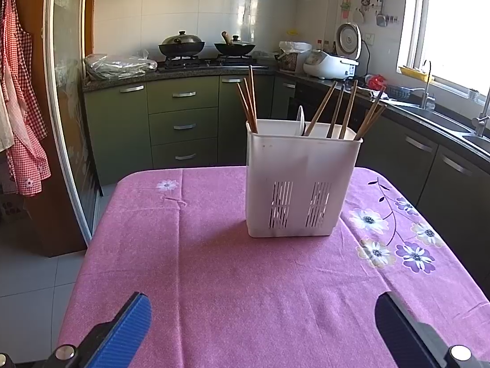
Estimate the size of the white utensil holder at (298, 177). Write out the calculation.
Physical size ≈ 13.7 cm
Edges: (246, 177), (349, 180)
Apparent size = √((349 - 246)² + (180 - 177)²) = 103 px
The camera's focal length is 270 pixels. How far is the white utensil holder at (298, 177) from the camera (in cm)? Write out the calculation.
Depth = focal length · physical size / apparent size = 270 · 13.7 / 103 = 35.9 cm
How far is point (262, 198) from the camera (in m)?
0.35
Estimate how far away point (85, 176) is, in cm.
133.6
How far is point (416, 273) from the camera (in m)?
0.36
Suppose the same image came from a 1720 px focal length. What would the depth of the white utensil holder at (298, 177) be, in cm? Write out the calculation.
Depth = focal length · physical size / apparent size = 1720 · 13.7 / 103 = 228.8 cm
